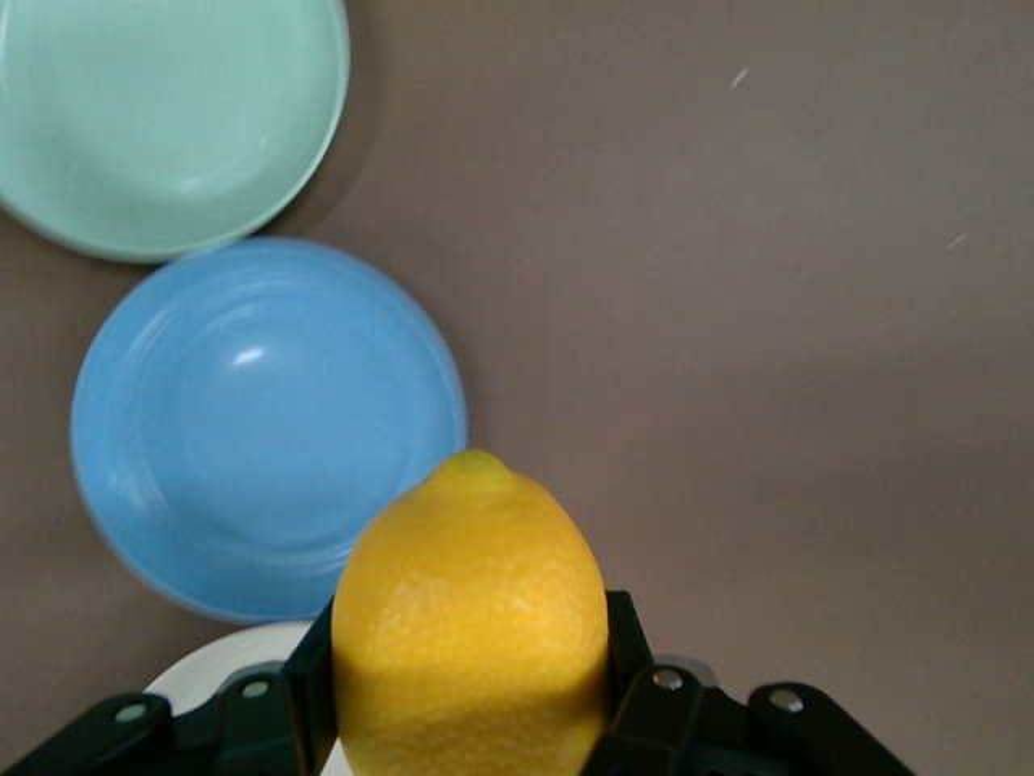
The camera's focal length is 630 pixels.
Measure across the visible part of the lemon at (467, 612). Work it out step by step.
Physical size ≈ 5.5 cm
Edges: (333, 612), (605, 612)
Size in pixels = 605 - 333 = 272 px
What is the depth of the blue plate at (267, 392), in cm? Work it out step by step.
Physical size ≈ 19.6 cm
Edges: (127, 563), (379, 273)
Size in pixels = sqrt((379 - 127)^2 + (563 - 273)^2) = 384 px
Depth = focal length * physical size / size in pixels = 630 * 19.6 / 384 = 32.2 cm
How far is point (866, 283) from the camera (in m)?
0.363
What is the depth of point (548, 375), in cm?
35.6
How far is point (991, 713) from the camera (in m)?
0.389
